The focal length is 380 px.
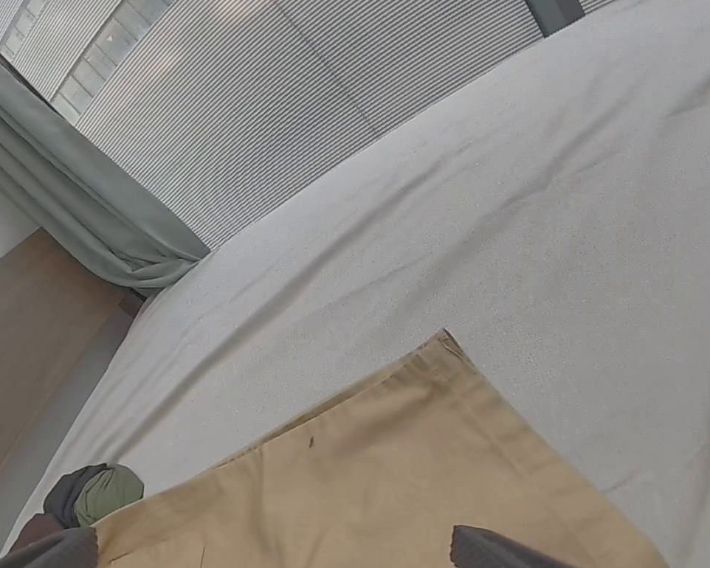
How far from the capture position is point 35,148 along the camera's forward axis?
908 mm

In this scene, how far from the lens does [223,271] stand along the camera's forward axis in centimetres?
91.2

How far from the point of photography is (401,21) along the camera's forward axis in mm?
996

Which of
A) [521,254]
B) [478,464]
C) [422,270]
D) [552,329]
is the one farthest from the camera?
[422,270]

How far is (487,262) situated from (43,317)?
3.813 feet

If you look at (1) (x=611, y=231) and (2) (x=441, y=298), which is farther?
(2) (x=441, y=298)

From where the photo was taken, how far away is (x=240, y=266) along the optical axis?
849mm

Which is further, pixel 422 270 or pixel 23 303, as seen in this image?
pixel 23 303

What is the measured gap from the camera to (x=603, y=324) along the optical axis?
24.7cm

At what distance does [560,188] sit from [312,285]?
0.34m

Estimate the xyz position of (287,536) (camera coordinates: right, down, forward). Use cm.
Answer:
(-4.1, 17.4, 22.7)

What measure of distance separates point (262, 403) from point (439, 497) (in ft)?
0.79

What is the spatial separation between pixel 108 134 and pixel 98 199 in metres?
0.24

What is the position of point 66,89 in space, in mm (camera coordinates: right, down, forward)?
(-921, -698, 998)

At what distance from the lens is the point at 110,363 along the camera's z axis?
101.8cm

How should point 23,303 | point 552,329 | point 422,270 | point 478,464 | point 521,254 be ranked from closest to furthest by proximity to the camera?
1. point 478,464
2. point 552,329
3. point 521,254
4. point 422,270
5. point 23,303

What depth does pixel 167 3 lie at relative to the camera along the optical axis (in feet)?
3.00

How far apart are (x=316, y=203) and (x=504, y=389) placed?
2.287ft

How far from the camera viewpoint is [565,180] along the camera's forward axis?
15.37 inches

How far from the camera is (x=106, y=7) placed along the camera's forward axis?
34.51 inches

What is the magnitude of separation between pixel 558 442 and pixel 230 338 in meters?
0.48

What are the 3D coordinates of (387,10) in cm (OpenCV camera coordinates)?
(11.8, -76.0, 98.0)

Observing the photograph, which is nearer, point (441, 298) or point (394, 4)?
point (441, 298)
